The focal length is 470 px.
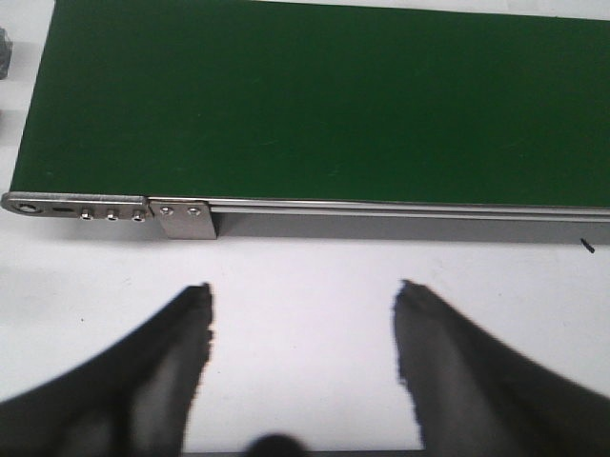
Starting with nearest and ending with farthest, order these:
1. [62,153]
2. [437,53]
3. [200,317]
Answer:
[200,317], [62,153], [437,53]

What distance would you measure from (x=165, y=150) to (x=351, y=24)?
0.511 ft

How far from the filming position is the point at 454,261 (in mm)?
344

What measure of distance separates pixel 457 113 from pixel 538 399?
26.0cm

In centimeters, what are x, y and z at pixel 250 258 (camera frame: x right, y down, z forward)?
(-4.0, 3.7, 33.5)

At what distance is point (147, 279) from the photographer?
0.323 meters

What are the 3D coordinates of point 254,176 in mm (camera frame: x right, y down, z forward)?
(-31, -19, 280)

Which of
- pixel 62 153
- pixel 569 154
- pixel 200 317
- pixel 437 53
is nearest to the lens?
pixel 200 317

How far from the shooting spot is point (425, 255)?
34.4cm

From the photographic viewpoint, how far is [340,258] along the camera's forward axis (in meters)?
0.339

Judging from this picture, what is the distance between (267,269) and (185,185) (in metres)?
0.093

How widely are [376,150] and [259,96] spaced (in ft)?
0.272

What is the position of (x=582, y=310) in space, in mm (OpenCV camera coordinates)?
(199, 75, 339)

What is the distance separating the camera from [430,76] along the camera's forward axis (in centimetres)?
31.6

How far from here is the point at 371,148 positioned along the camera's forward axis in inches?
11.56

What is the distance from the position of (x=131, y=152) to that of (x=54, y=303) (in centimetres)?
11.9

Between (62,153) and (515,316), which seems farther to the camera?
(515,316)

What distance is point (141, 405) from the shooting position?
0.084 meters

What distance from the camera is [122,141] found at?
28.1cm

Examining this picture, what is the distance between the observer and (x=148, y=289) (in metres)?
0.320

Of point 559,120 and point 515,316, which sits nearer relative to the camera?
point 559,120

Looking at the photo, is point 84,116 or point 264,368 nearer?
point 84,116

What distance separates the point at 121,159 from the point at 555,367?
0.315 m
